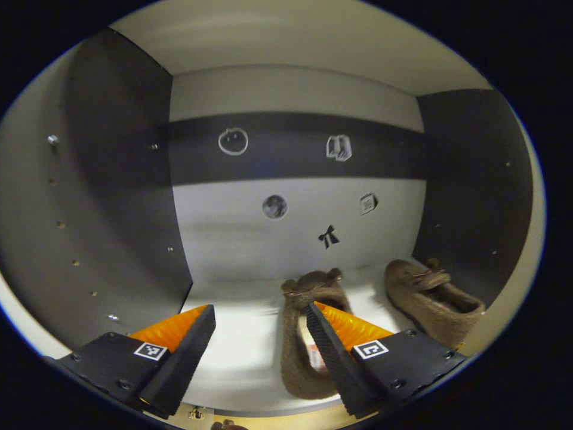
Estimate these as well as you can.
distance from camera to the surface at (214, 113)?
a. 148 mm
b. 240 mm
b. 240 mm
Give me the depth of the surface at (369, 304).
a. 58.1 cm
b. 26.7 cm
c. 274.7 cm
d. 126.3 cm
b. 26.7 cm
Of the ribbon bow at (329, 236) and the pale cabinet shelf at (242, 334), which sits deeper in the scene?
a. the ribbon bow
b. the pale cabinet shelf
a. the ribbon bow
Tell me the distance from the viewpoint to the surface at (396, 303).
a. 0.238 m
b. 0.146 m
a. 0.238 m
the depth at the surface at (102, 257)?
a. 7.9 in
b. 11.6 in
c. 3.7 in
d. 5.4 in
c. 3.7 in
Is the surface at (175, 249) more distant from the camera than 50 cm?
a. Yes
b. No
b. No
